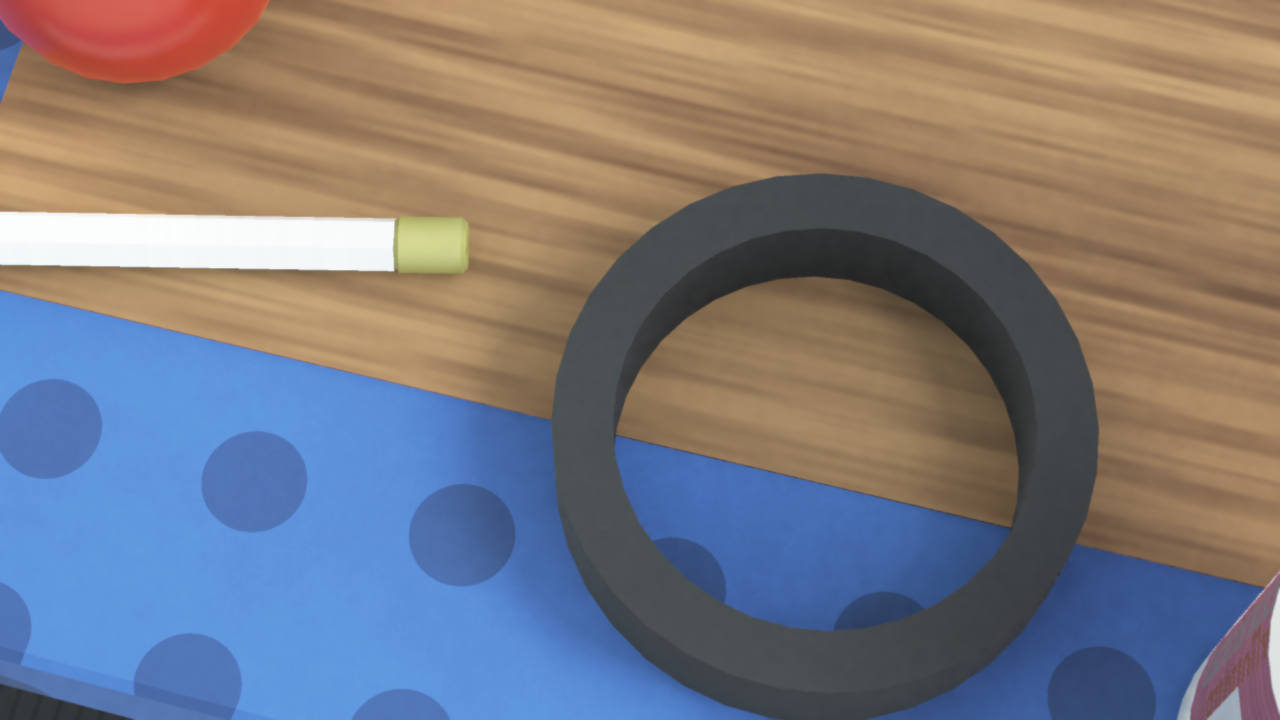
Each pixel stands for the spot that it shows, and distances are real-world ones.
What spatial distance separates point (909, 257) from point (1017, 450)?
4.2 centimetres

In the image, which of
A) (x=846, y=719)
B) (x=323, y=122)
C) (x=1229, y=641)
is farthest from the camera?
(x=323, y=122)

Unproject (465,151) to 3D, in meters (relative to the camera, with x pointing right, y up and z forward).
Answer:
(-0.034, 0.041, 0.529)

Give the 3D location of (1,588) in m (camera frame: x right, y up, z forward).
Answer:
(-0.118, -0.042, 0.499)

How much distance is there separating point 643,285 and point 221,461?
87 mm

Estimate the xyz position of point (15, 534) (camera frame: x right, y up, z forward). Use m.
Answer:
(-0.116, -0.032, 0.503)

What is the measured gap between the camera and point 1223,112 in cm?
53.4

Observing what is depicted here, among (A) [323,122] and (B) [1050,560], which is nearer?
(B) [1050,560]

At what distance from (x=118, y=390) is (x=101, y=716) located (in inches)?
35.09

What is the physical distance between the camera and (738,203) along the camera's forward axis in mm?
500

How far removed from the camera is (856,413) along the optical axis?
1.678 ft

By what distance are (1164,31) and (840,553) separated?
127mm

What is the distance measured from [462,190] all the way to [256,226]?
0.041 meters

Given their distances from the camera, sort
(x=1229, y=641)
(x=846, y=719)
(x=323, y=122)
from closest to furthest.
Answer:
1. (x=1229, y=641)
2. (x=846, y=719)
3. (x=323, y=122)

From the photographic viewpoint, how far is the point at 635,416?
0.511 metres

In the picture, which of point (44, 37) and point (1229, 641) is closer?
point (1229, 641)

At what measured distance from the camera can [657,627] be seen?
0.472 metres

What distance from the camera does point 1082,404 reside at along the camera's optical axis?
487mm

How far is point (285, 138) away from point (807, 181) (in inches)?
4.12

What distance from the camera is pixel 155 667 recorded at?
49.4 cm

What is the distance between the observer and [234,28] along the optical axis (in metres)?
0.509

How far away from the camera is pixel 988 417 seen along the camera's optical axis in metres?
0.511
